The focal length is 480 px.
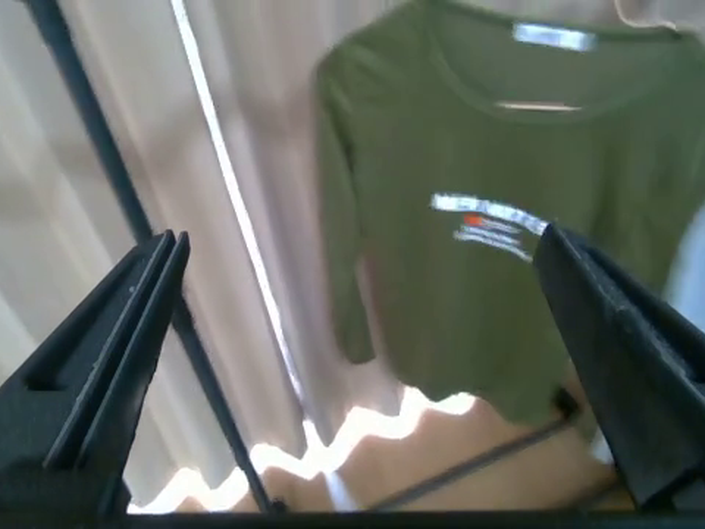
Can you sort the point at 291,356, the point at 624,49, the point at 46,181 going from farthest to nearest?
1. the point at 291,356
2. the point at 46,181
3. the point at 624,49

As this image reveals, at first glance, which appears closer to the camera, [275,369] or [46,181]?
[46,181]

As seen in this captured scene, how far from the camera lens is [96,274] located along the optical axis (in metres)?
0.680

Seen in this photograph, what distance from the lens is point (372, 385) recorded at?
1.047 m

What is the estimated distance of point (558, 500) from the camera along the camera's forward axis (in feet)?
3.447

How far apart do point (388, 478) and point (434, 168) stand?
0.811 metres

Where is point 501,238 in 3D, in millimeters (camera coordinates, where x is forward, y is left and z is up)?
(521, -158, 28)

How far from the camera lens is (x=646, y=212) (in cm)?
47.6

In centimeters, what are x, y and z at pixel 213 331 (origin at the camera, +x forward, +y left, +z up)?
(81.5, 24.0, -11.5)

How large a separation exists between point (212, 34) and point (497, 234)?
385 millimetres

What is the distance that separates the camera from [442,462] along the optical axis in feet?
3.600

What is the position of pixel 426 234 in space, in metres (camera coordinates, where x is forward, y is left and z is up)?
(0.565, -0.085, 0.036)

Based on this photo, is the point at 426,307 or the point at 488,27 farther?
the point at 426,307

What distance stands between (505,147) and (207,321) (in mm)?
558

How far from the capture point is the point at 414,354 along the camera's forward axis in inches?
28.55

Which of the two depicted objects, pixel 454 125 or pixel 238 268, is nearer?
pixel 454 125

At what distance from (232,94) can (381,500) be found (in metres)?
0.890

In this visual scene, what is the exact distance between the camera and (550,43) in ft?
1.367

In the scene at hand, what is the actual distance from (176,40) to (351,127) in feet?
0.718

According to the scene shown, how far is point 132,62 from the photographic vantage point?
1.749 ft

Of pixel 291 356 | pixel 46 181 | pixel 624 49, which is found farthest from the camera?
pixel 291 356

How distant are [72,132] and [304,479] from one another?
858mm

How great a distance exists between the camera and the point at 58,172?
57.8 centimetres
